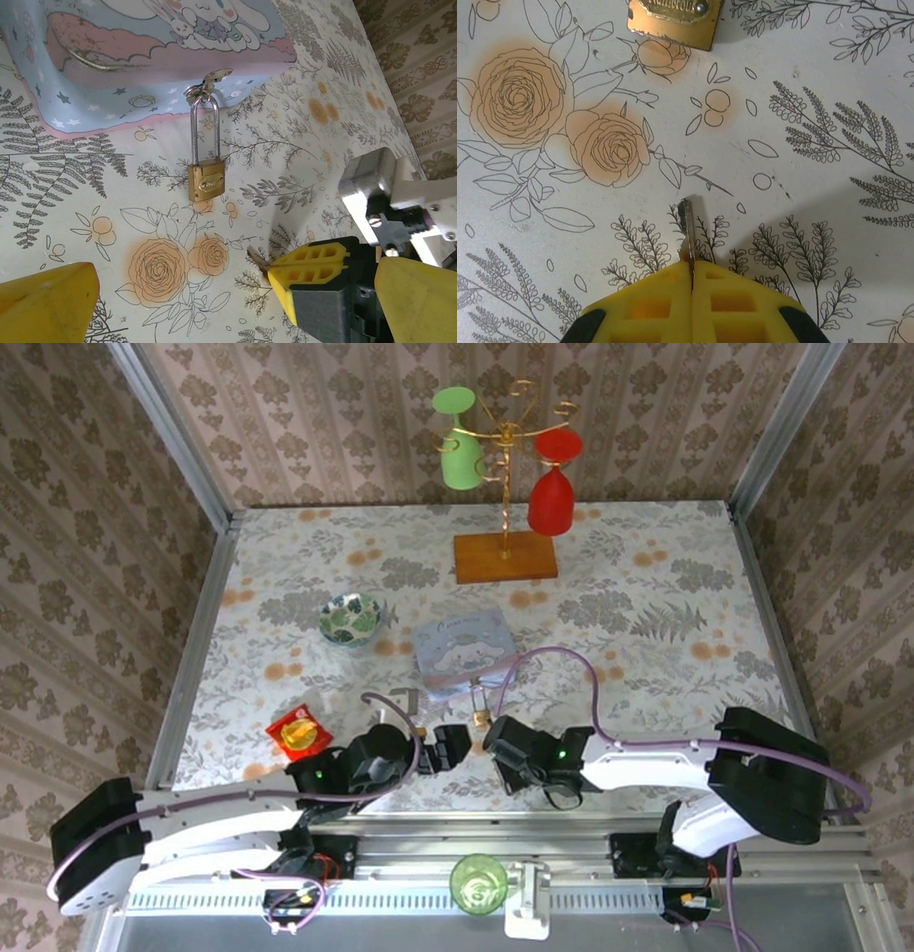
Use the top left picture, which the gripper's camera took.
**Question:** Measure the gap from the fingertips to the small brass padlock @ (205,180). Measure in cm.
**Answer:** 10.7 centimetres.

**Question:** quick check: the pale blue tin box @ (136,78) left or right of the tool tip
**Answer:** Left.

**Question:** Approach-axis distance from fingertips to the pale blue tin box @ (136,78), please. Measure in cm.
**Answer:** 6.4 centimetres.

